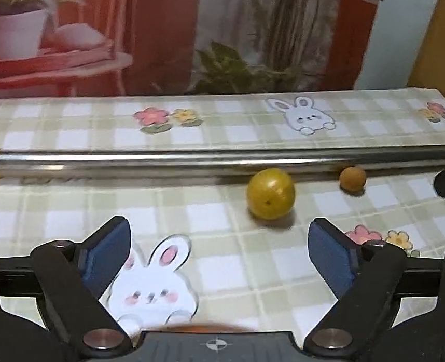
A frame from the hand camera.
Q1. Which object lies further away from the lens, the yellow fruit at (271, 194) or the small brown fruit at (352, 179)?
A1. The small brown fruit

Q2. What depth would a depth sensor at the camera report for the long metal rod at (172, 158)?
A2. 0.358 m

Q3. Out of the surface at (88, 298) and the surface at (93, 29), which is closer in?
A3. The surface at (88, 298)

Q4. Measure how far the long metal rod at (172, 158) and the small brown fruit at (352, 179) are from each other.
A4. 0.180 m

